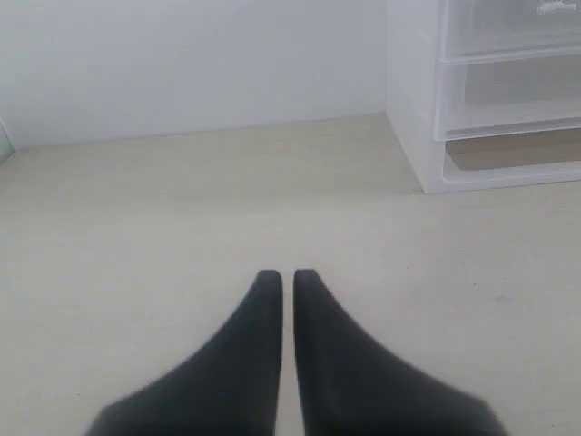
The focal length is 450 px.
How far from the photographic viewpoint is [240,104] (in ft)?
1.960

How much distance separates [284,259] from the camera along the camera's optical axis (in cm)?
37.4

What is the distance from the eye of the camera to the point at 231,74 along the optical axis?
575 mm

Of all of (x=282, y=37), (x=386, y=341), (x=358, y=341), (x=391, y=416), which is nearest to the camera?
(x=391, y=416)

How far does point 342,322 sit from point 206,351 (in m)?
0.027

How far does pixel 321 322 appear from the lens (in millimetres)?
86

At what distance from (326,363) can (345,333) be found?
1.1 centimetres

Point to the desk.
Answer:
(135, 227)

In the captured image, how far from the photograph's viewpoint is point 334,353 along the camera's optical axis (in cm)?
7.2

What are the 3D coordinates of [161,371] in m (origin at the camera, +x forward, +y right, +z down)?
(0.290, -0.082, 0.112)

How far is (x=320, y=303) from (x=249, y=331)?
0.020 meters

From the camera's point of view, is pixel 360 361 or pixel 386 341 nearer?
pixel 360 361

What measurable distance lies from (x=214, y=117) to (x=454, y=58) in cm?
33.3

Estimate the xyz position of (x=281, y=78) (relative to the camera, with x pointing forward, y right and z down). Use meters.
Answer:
(0.579, -0.009, -0.154)

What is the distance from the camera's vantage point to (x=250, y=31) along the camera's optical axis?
1.795 ft

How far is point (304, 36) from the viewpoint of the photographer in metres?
0.551

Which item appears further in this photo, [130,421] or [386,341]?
[386,341]

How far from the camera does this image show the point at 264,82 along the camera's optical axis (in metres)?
0.581
